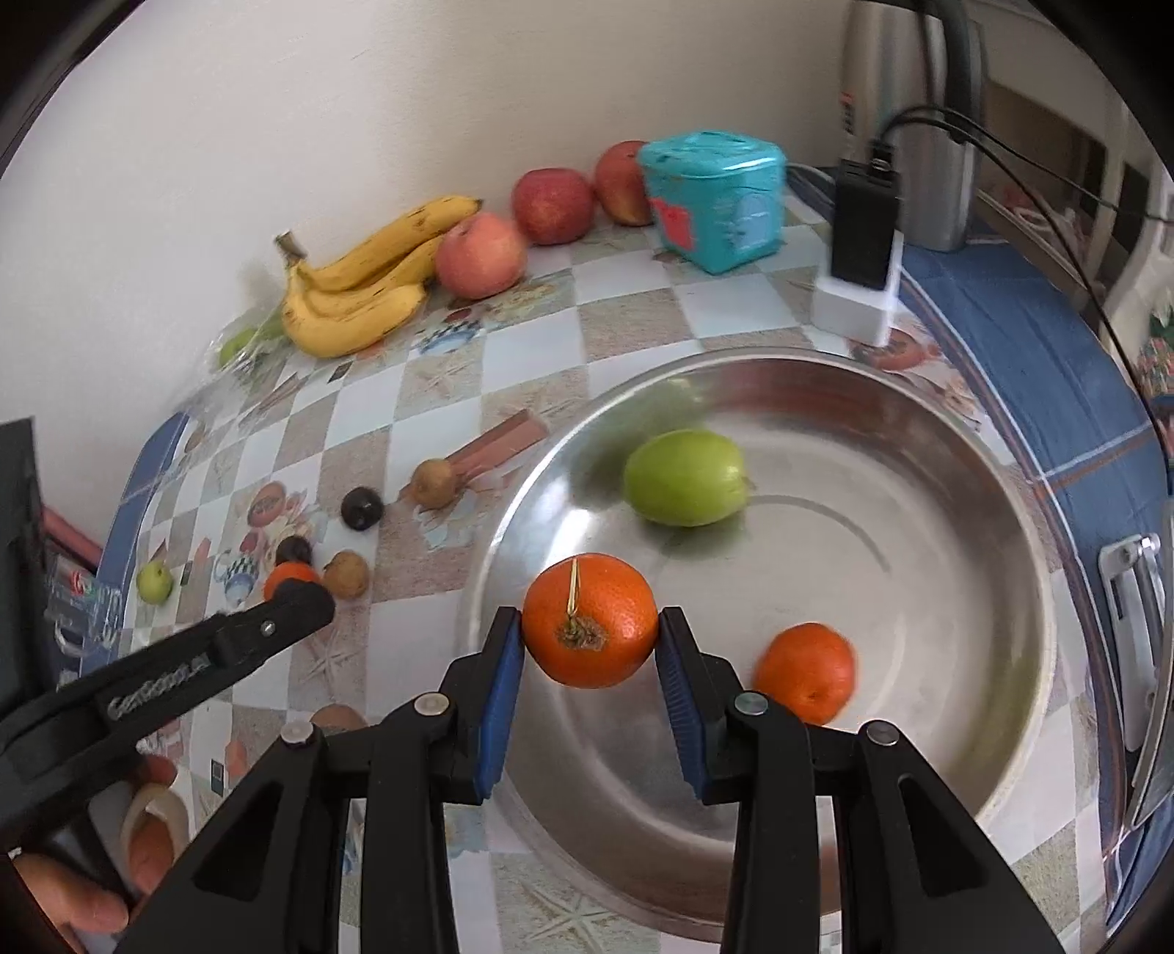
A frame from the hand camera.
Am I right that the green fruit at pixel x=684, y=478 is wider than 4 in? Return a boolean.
False

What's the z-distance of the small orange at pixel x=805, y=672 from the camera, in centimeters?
12.3 cm.

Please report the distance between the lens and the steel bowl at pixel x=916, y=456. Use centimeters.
16.0 cm.

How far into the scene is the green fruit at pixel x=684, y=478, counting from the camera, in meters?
0.167 m.

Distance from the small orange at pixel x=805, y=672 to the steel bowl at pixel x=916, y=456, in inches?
4.5 in.

